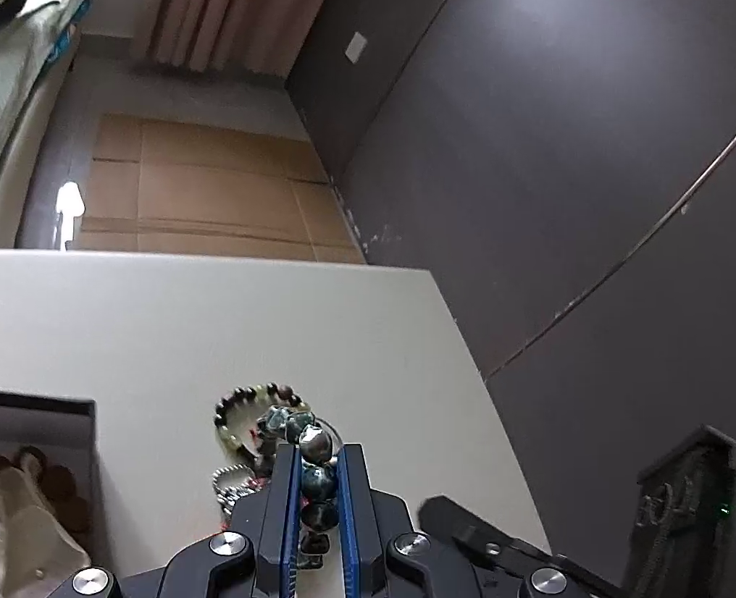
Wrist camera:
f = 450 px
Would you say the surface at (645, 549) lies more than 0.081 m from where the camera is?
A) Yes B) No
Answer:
A
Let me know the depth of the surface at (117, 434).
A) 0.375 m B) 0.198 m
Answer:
B
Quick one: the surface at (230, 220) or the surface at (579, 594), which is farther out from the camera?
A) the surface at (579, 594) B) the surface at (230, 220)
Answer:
B
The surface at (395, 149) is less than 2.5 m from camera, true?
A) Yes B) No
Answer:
A
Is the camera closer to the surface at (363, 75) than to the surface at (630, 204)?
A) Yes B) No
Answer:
B
